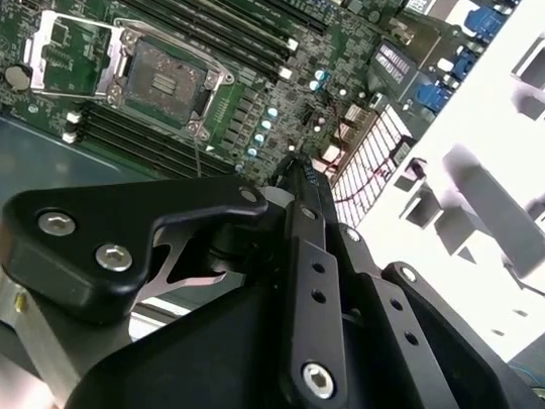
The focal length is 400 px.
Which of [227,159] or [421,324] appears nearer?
[421,324]

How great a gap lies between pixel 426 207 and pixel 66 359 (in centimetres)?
36.2

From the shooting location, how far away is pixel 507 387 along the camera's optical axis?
0.084 meters

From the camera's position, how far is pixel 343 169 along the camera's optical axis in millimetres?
333

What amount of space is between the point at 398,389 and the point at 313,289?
0.025 meters

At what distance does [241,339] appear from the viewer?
7.3 centimetres

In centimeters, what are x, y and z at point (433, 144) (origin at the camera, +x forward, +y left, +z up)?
(19.9, -8.0, 3.0)

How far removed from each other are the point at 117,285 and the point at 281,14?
288 millimetres

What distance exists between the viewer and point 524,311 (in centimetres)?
48.4

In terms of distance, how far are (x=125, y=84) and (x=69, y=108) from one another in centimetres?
6.1

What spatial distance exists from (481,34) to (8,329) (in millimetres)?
227

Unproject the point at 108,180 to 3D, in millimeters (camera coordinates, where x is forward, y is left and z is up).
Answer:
(355, 146, 21)

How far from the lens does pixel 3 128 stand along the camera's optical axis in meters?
0.344

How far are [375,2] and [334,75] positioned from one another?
6.0 cm

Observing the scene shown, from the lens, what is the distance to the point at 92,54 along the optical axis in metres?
0.330

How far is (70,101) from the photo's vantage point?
35.0cm

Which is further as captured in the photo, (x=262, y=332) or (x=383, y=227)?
(x=383, y=227)

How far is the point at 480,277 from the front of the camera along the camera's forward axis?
0.458 m

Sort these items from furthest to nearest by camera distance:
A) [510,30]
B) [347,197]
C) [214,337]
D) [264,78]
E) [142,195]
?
[264,78]
[347,197]
[510,30]
[142,195]
[214,337]

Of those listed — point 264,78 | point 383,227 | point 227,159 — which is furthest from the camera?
point 227,159

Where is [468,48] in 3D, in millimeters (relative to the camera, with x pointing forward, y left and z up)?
(207, -102, 81)

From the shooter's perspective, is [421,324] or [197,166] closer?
[421,324]

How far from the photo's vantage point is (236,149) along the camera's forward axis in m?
0.367
